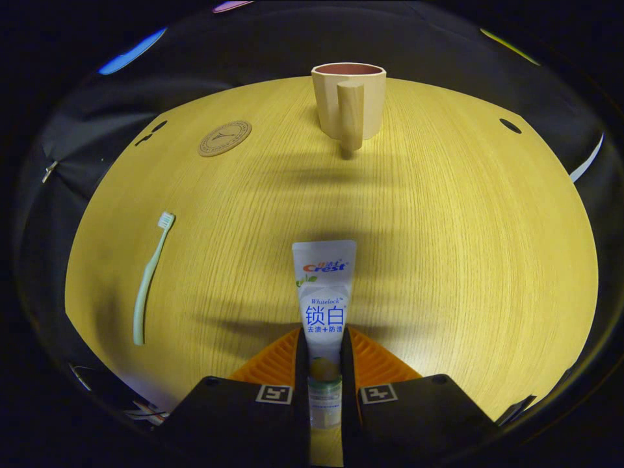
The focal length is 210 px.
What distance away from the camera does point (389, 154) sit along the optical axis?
21.0 centimetres

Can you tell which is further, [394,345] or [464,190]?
[464,190]

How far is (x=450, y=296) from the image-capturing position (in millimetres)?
137

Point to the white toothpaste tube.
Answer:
[324,286]

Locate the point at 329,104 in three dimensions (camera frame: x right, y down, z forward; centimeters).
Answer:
(1.6, -15.8, 18.5)

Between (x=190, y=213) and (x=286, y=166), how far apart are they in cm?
12.6

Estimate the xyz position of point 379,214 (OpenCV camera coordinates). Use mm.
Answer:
(60, -20, 179)

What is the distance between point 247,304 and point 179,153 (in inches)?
12.14

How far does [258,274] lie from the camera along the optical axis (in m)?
0.171

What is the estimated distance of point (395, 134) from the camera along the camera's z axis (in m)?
0.225

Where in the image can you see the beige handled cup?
(350, 101)

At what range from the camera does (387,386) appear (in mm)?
60

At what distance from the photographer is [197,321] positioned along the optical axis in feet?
0.520

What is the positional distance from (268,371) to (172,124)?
587mm

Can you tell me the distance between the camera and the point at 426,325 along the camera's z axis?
13.1 centimetres

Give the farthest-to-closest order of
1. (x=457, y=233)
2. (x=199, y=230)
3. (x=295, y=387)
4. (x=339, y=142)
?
(x=339, y=142) → (x=199, y=230) → (x=457, y=233) → (x=295, y=387)

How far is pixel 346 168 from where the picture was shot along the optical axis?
20.8 cm

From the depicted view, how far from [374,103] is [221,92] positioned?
18.76 inches

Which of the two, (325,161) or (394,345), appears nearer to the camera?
(394,345)
